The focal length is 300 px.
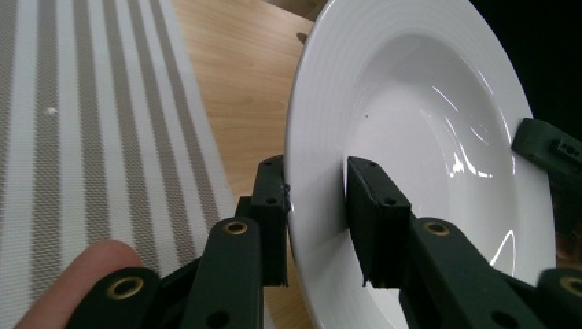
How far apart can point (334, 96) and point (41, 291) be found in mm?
158

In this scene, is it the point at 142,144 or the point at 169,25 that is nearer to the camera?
the point at 142,144

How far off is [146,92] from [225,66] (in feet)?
0.353

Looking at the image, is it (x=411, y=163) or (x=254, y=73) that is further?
(x=254, y=73)

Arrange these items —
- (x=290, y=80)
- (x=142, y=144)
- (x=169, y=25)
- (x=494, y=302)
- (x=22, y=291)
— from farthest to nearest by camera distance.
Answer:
(x=290, y=80) > (x=169, y=25) > (x=142, y=144) > (x=22, y=291) > (x=494, y=302)

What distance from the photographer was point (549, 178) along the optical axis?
0.649 ft

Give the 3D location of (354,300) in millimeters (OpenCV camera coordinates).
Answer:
(20, 43, 94)

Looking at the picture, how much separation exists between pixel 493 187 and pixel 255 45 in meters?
0.316

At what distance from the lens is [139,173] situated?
0.197m

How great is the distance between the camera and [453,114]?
0.185 metres

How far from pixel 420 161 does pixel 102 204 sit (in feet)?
0.618

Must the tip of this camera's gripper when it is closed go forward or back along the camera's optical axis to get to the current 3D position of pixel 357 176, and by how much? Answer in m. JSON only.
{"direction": "back", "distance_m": 0.025}

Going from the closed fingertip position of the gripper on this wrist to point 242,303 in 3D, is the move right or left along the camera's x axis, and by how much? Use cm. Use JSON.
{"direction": "left", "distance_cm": 1.8}

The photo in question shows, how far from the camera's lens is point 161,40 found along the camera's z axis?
0.289 m

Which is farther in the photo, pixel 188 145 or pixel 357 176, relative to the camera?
pixel 188 145

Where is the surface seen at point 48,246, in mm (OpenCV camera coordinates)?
(-122, 41, 148)

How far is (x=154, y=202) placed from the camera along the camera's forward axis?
192 mm

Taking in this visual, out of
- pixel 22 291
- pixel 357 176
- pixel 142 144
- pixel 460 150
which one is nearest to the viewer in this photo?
pixel 357 176

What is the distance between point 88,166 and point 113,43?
129 mm

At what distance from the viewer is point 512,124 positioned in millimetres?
189

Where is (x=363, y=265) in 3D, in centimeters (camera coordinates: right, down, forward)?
(2.0, 2.9, 8.4)

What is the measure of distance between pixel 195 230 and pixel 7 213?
0.094 meters

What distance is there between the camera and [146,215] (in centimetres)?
18.3

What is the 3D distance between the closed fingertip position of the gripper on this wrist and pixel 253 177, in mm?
144

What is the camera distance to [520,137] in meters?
0.188

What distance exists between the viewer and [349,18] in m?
0.108

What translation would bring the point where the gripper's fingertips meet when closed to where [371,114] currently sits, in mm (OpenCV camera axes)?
(32, -33, 40)
